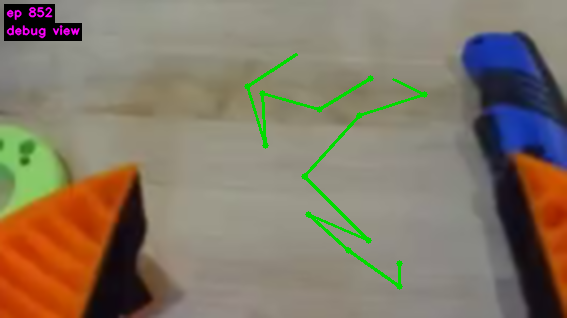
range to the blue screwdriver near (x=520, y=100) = 44.1 cm
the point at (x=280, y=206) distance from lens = 45.9 cm
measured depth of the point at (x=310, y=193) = 46.2 cm
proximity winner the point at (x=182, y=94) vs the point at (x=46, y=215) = the point at (x=46, y=215)
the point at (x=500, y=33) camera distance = 50.7 cm
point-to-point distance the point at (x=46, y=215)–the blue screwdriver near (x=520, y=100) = 31.1 cm
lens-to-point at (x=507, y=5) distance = 51.7 cm
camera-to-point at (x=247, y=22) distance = 52.3 cm
